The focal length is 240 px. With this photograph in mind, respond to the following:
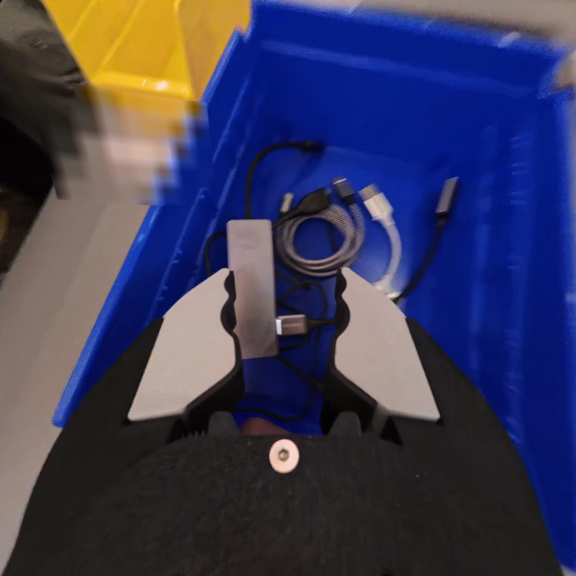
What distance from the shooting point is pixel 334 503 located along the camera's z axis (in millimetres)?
43

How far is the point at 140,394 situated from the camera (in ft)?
0.211

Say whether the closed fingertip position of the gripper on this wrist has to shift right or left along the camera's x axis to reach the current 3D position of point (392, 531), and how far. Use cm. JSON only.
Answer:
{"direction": "right", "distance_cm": 1.9}

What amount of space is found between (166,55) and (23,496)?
441mm

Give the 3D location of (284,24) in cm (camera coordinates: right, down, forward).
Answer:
(-0.2, -19.1, 17.5)

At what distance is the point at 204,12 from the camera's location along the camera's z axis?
199 mm

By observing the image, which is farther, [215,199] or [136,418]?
[215,199]

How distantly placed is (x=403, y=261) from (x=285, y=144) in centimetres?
15.0

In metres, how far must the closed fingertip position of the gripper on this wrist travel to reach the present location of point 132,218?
0.188

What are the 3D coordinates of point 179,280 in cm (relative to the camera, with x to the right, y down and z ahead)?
(-6.9, -0.5, 15.4)

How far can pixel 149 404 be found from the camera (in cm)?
6.2

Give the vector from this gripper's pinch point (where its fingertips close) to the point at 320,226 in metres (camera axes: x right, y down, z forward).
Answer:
(0.032, -0.049, 0.091)

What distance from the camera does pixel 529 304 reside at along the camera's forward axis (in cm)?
13.3

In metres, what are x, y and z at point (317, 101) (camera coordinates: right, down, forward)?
(0.027, -0.168, 0.218)

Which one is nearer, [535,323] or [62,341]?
[535,323]

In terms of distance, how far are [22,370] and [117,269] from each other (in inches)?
4.24

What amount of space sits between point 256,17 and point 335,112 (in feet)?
0.292

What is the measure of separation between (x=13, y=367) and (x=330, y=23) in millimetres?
360

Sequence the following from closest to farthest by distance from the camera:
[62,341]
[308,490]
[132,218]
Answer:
[308,490], [62,341], [132,218]

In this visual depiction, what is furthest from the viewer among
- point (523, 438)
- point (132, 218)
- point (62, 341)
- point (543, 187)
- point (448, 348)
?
point (132, 218)

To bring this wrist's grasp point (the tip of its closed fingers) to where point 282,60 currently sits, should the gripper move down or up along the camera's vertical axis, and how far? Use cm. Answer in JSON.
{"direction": "up", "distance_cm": 17.4}

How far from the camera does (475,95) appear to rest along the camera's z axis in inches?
7.27

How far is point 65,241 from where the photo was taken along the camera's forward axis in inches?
9.09

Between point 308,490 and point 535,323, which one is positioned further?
point 535,323

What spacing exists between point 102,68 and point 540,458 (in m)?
0.410

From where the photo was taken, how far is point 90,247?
0.229m

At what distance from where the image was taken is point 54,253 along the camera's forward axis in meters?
0.228
